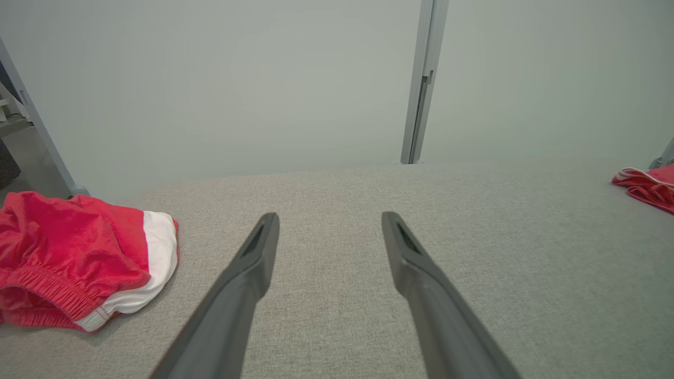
<question>Is pixel (120,71) located more distant from the camera compared to pixel (188,210)?</question>
<answer>yep</answer>
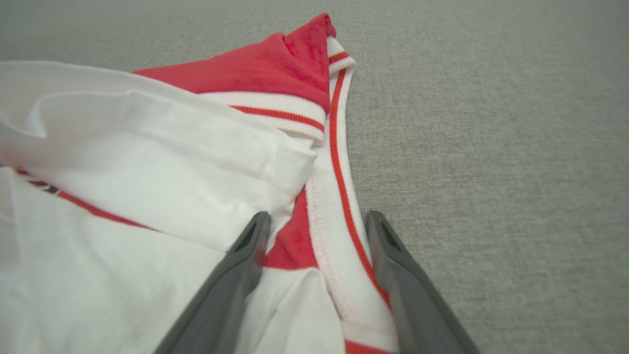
<question>Is pixel (506,190) located more distant from the camera compared to pixel (322,69)?</question>
<answer>nope</answer>
